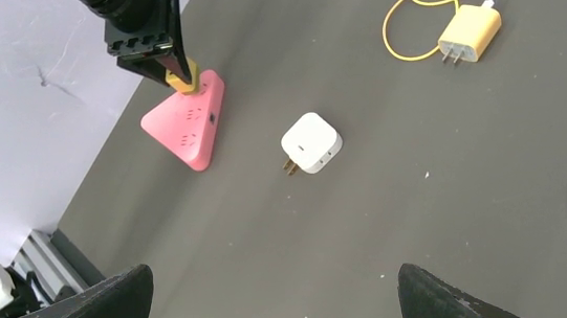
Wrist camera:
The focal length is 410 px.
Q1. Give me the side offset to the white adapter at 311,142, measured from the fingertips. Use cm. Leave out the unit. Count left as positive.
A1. -3.5

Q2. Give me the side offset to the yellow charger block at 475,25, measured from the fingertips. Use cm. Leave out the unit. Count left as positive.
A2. -18.9

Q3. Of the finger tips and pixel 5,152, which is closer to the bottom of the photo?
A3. the finger tips

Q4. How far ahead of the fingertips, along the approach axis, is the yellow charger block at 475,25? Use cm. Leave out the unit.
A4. 31.4

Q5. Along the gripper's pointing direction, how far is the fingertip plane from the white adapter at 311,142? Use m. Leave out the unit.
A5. 0.283

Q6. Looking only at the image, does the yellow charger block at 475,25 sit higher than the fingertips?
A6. yes

